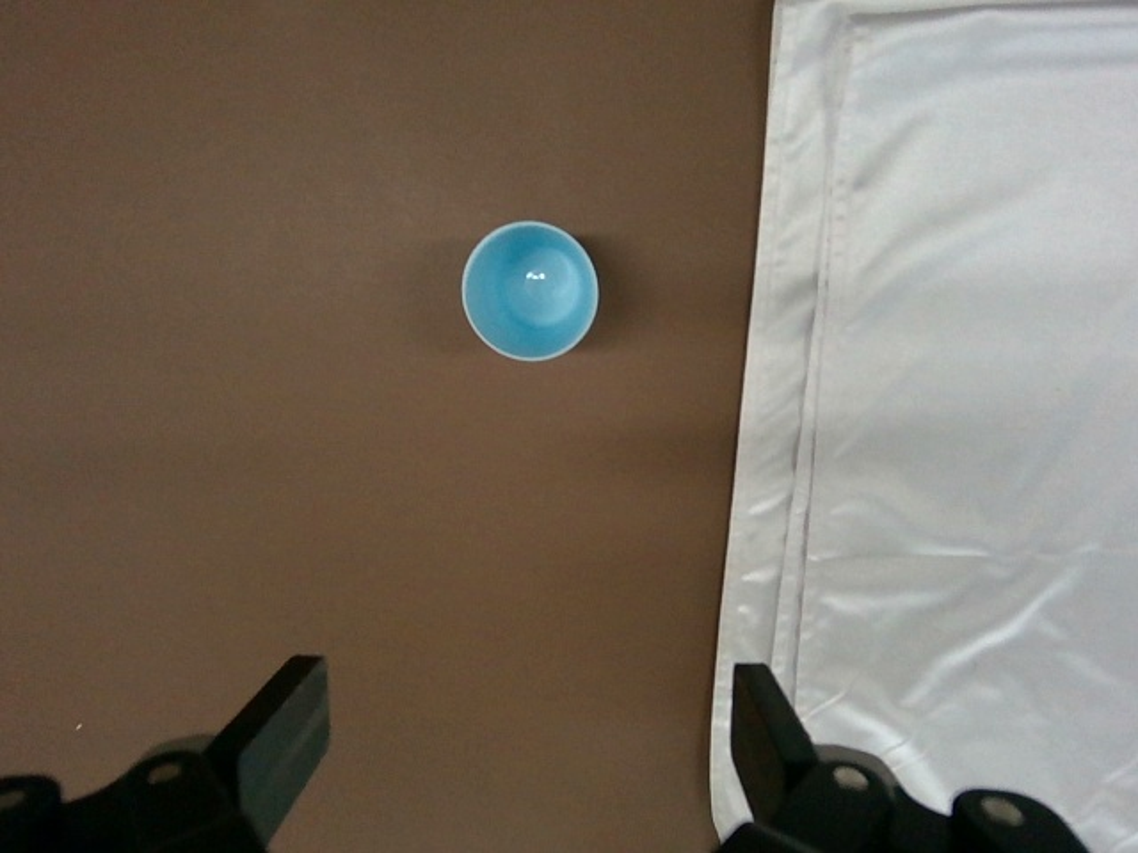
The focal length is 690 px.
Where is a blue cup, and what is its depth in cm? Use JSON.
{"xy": [530, 297], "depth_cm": 45.9}
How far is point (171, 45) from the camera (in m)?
0.432
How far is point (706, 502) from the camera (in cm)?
49.3
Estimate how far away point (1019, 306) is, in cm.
45.2
